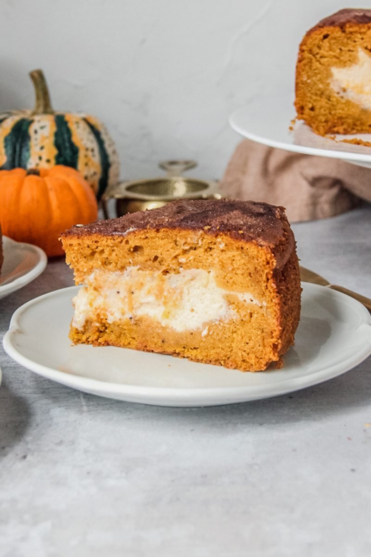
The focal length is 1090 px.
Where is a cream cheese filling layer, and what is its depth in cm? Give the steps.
Pixel: (156, 298)
Edges: (75, 296), (264, 303)
Apparent size = sqrt((264 - 75)^2 + (303 - 296)^2) = 189 px
Physical size: about 9.1 cm
Depth = focal length * physical size / apparent size = 1090 * 9.1 / 189 = 52.5 cm
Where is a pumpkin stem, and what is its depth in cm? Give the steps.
Pixel: (41, 93)
Edges: (36, 69), (45, 113)
Apparent size = sqrt((45 - 36)^2 + (113 - 69)^2) = 45 px
Physical size: about 3.2 cm
Depth = focal length * physical size / apparent size = 1090 * 3.2 / 45 = 77.5 cm
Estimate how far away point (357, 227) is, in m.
0.758
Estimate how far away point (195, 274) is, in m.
0.518
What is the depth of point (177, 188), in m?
0.777
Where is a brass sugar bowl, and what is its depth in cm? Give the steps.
Pixel: (159, 189)
Edges: (102, 201), (214, 180)
Apparent size = sqrt((214 - 102)^2 + (201 - 180)^2) = 114 px
Physical size: about 8.0 cm
Depth = focal length * physical size / apparent size = 1090 * 8.0 / 114 = 76.5 cm
